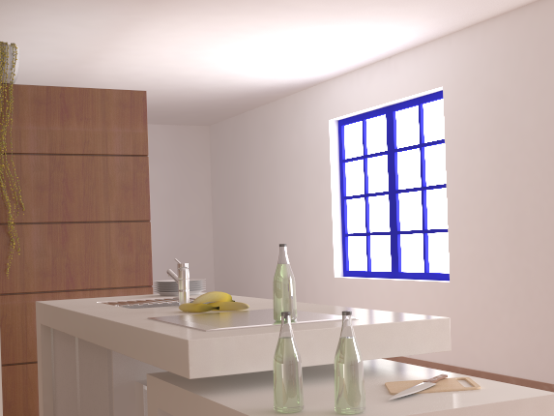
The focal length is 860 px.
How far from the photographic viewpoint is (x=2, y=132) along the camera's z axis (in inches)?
194

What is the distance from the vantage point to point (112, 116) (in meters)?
5.21

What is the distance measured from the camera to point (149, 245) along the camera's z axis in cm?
527

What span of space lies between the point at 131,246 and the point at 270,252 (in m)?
3.89

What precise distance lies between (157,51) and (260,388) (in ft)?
15.0

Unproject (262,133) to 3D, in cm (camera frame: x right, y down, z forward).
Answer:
(-15, -79, 914)

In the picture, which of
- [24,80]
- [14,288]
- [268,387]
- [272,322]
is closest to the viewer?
[268,387]

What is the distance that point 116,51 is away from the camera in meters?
6.43

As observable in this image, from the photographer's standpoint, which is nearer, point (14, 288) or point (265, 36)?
point (14, 288)

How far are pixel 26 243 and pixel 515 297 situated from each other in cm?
310

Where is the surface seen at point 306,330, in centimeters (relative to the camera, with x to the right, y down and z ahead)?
(8, 33, 232)

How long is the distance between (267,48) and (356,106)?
1.23 m

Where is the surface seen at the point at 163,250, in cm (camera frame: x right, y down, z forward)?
(-135, 50, 1022)

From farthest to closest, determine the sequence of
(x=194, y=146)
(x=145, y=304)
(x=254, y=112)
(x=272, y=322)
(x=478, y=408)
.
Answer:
(x=194, y=146)
(x=254, y=112)
(x=145, y=304)
(x=272, y=322)
(x=478, y=408)

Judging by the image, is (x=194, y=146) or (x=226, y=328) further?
(x=194, y=146)

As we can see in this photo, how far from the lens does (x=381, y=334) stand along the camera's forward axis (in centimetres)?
242

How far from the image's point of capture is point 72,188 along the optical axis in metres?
5.08

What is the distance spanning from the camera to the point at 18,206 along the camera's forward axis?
494 centimetres

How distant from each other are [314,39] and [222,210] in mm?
4256

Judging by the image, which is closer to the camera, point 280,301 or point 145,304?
point 280,301

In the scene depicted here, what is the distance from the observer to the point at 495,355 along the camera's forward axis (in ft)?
19.0

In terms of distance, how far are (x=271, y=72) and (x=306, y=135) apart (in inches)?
41.5

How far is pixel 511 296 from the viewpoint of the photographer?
18.5ft
